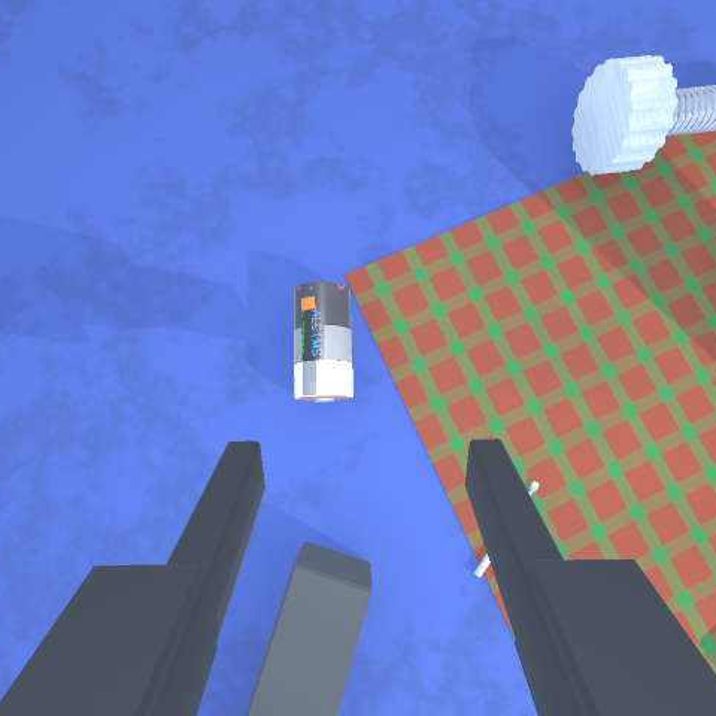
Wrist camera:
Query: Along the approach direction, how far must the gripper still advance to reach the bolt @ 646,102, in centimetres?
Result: 10.1 centimetres
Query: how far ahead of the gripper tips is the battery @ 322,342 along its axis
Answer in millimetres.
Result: 63 millimetres
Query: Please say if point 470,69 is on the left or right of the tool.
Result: right
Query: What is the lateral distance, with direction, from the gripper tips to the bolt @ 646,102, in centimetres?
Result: right by 12.0 centimetres
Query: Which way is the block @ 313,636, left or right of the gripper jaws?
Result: left
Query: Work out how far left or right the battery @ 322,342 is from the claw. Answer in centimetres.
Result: left by 1.8 centimetres
